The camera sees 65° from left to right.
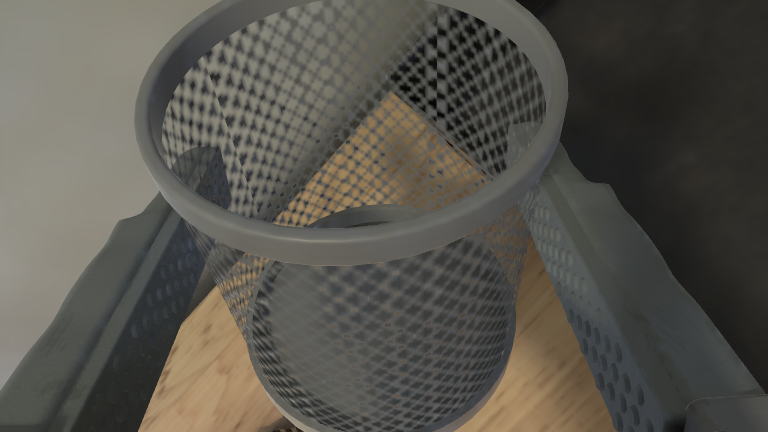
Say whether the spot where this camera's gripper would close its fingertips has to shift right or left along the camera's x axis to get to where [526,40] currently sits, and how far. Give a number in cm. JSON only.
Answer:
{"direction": "right", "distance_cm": 3.4}

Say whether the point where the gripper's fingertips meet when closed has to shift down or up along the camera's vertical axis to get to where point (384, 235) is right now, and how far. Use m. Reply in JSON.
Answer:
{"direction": "down", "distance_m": 0.018}

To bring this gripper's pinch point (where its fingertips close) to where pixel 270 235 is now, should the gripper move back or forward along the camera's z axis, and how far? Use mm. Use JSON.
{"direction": "back", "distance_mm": 77}

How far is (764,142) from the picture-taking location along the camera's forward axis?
25.1cm

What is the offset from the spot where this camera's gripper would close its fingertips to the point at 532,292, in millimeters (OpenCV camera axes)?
(73, 50, 108)

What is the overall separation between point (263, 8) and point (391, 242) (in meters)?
0.077

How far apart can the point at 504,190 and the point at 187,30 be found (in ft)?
0.254

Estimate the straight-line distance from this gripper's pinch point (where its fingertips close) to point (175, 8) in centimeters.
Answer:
11.7

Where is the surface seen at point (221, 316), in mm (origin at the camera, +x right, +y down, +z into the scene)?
(-91, 56, 337)

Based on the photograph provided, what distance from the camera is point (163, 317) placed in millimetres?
116

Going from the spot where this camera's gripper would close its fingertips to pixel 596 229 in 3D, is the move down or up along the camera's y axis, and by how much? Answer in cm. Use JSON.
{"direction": "down", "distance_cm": 1.8}

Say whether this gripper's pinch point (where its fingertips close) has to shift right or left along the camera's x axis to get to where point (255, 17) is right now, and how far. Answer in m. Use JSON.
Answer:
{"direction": "left", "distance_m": 0.025}

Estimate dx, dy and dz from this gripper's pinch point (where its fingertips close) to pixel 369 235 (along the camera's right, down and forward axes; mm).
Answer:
(3, 18, -78)

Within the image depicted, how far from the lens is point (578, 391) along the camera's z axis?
10.14 inches

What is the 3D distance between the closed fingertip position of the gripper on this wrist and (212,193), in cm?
4.3

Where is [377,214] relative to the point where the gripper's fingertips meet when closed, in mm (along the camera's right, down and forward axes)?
(3, 14, 43)

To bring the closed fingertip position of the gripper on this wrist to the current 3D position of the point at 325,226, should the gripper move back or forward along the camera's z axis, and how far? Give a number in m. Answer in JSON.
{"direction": "forward", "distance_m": 0.040}

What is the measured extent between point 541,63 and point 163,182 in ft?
0.244

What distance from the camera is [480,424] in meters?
0.269

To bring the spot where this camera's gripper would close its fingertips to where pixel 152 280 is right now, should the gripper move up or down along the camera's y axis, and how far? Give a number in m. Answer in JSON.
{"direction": "down", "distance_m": 0.027}
